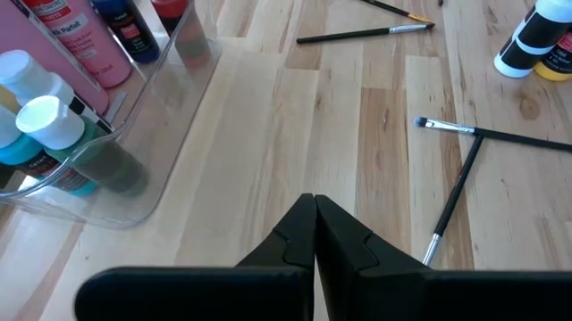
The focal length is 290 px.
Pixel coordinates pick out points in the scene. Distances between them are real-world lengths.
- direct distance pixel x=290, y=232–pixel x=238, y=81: 25.9 centimetres.
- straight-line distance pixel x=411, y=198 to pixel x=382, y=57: 15.9 centimetres.
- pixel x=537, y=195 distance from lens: 22.7 centimetres.
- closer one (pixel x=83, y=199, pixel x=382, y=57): Pixel x=83, y=199.
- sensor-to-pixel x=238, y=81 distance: 30.6 centimetres.
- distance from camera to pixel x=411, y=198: 23.4 centimetres.
